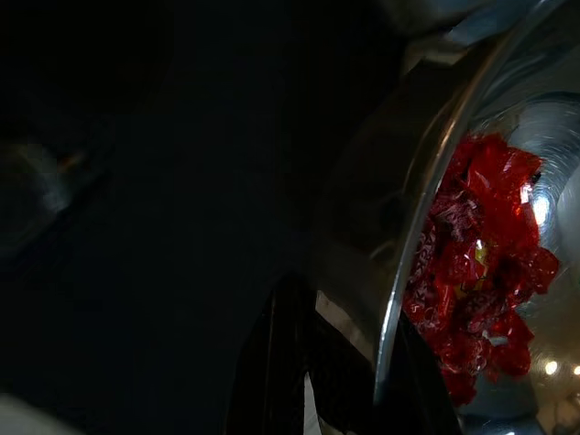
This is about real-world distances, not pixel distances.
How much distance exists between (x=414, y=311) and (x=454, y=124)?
3.61 inches

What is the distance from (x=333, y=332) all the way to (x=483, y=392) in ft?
0.417

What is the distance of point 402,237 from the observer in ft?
0.202

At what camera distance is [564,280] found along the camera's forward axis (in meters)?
0.167

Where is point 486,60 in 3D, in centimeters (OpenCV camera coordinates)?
(3.3, -2.6, 6.2)

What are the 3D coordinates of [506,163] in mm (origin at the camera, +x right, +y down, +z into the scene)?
(83, -21, 141)

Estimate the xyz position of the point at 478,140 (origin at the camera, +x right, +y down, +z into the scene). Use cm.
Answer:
(7.1, -2.9, 13.9)

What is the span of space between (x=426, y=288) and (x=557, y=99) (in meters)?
0.083

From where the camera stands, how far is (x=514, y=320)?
0.154m

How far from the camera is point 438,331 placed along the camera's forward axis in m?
0.141

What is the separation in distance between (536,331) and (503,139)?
0.286 ft

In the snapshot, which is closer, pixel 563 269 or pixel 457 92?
pixel 457 92

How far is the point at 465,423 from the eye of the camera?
0.531 ft

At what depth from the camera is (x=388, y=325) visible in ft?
0.209

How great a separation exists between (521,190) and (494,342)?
6.4 centimetres

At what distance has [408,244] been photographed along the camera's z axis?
0.201ft

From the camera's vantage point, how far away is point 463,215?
0.447 ft

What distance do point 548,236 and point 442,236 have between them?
2.46 inches

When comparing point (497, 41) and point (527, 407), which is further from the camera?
point (527, 407)

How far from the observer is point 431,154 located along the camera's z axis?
6.1 centimetres

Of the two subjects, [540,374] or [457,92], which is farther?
[540,374]
